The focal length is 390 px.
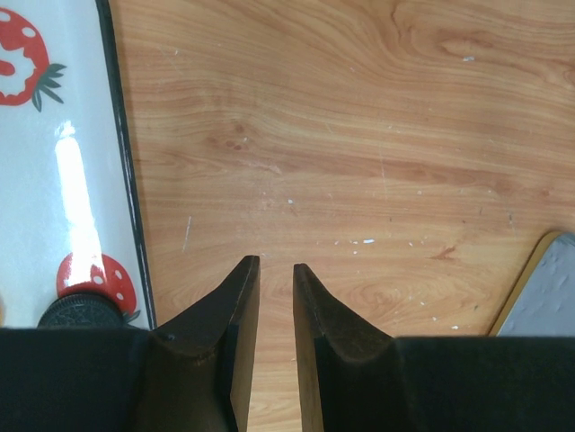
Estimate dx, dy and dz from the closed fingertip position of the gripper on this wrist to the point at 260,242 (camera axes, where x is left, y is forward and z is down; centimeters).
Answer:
(1.4, 11.1, -0.2)

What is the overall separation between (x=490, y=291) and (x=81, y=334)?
372 millimetres

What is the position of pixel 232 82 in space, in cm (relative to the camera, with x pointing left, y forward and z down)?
(3.4, 23.3, -8.0)

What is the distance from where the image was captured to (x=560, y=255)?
0.361 m

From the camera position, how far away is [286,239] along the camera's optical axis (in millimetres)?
265

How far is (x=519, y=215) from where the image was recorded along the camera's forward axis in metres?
0.336

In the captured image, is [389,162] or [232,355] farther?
[389,162]

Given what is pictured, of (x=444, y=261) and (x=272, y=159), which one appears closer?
(x=272, y=159)

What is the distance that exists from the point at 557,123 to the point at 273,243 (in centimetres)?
26.3

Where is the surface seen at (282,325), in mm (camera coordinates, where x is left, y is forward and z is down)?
(4, 278, 79)

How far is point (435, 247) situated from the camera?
0.311m

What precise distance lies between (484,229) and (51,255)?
31.8cm

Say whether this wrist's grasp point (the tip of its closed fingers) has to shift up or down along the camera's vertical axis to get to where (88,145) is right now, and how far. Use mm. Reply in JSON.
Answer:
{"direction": "up", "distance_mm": 59}

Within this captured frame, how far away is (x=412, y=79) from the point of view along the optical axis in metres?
0.274

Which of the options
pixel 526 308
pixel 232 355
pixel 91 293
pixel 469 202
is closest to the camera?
pixel 232 355

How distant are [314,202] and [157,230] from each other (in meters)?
0.104

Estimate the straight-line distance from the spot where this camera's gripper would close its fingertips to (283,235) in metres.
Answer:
0.115

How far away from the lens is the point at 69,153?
0.208 metres

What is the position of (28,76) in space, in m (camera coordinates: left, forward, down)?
(0.134, 0.195, -0.072)

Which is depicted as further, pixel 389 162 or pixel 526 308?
pixel 526 308

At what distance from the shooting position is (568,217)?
1.174 ft

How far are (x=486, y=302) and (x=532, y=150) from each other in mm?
135

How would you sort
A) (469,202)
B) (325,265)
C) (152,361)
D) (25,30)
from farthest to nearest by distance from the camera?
(469,202) → (325,265) → (25,30) → (152,361)

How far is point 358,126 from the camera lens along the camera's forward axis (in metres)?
0.267

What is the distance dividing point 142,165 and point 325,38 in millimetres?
139

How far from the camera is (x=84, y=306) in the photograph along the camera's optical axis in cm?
21.5

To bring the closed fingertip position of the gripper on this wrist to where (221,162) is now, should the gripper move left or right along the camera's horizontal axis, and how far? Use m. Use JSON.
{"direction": "left", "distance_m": 0.036}
